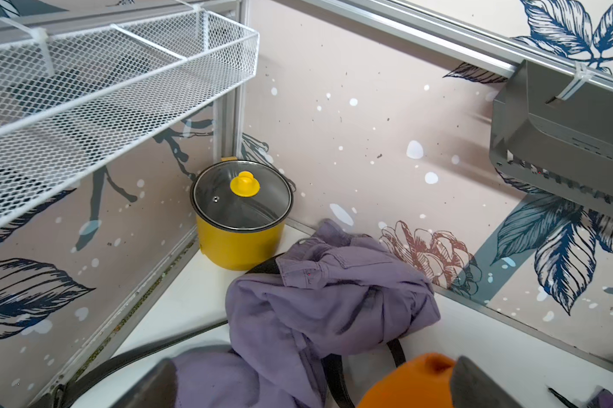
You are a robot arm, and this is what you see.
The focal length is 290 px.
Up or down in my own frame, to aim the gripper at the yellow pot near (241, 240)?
down

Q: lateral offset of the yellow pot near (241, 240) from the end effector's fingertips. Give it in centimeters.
left by 11 cm

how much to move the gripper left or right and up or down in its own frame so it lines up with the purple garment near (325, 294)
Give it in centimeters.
right by 2 cm, down by 21 cm

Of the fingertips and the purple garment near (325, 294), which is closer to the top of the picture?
the purple garment near (325, 294)

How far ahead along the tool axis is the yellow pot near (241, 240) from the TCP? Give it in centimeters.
about 33 cm

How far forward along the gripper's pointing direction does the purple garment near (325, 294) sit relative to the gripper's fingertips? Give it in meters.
about 0.27 m

